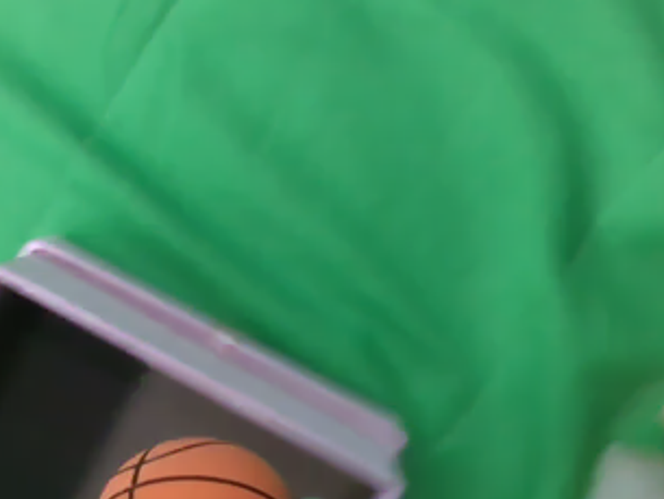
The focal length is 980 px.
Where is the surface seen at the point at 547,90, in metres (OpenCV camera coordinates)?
(0.076, -0.057, 0.365)

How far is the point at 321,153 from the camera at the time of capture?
1.192 feet

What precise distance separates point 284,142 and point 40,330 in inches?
4.52

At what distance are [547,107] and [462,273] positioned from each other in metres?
0.066

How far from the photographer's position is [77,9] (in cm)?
35.7

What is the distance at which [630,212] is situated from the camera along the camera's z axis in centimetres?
36.8

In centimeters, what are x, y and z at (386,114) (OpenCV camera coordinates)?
(2.0, -4.9, 36.3)

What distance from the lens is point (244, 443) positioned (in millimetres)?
362

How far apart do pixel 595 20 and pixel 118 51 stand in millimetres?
172

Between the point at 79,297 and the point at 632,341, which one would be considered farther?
the point at 632,341

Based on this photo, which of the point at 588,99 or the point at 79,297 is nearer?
the point at 79,297

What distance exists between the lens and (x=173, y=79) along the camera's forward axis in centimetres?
36.0

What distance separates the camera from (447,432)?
1.203 ft

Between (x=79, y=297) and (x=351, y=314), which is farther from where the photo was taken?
(x=351, y=314)

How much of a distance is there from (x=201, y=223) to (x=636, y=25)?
17.0cm

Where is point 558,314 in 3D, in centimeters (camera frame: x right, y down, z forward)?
(8.1, 2.4, 36.8)

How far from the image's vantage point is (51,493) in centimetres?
36.2

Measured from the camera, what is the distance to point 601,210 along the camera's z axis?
0.368 meters

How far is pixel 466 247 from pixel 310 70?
3.39 inches

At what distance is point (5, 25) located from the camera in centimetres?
35.7

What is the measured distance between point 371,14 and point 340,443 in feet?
0.505
